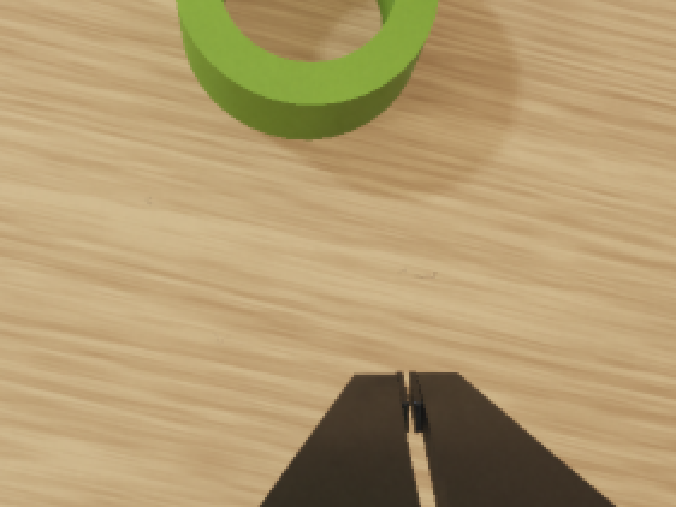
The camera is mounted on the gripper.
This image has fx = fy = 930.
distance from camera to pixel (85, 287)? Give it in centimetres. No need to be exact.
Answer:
17
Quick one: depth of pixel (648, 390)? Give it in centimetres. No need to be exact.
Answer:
18
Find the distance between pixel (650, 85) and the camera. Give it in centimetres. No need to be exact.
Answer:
19
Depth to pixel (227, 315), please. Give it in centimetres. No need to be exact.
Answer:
17
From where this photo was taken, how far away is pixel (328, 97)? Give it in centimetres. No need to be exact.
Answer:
16
